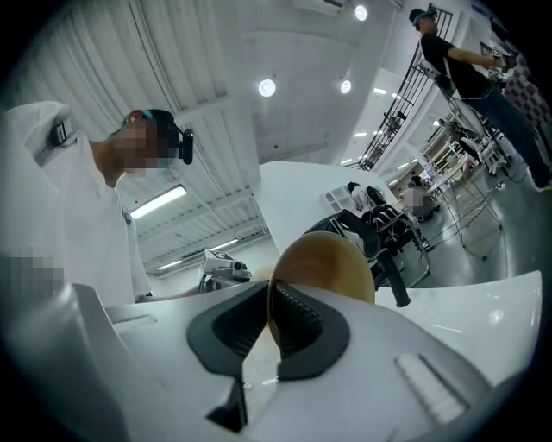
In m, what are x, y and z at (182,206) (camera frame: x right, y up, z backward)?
(-1.963, 0.222, -2.533)

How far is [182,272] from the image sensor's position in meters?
4.80

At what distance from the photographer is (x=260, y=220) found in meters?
4.34

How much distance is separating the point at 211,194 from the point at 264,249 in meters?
3.24

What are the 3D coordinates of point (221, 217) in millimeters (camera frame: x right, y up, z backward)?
(-1440, -31, -3558)

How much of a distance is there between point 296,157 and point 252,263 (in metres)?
5.87

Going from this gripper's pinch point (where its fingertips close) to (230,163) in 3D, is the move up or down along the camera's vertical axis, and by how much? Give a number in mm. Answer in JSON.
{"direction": "up", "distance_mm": 1008}

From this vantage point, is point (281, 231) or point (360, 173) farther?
point (360, 173)

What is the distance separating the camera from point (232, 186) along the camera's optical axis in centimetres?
269.8

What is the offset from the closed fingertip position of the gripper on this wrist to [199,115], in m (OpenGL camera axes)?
(-0.804, 1.194, -1.027)

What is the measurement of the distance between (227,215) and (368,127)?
7.50m

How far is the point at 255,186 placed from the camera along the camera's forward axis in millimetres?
2505

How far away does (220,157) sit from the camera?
1.99m

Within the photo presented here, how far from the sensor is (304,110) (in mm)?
4515

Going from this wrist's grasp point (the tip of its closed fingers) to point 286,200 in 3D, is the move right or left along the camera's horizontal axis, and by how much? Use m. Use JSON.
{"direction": "right", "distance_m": 0.369}

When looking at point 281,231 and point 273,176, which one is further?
point 273,176

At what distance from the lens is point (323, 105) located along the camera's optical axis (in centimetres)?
444.4

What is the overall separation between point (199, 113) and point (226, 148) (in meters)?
0.79

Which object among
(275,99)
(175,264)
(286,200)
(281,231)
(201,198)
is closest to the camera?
(281,231)

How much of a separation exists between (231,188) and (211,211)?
0.67 meters

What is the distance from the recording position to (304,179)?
351.8cm

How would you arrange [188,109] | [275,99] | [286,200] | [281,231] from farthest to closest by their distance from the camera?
[275,99] > [286,200] > [281,231] > [188,109]

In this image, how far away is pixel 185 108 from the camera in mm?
1108

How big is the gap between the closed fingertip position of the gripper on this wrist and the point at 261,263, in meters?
5.12

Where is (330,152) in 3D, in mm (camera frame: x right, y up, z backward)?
(3529, 3882, -7003)

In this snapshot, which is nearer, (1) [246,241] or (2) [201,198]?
(2) [201,198]

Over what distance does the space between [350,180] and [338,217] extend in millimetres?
2729
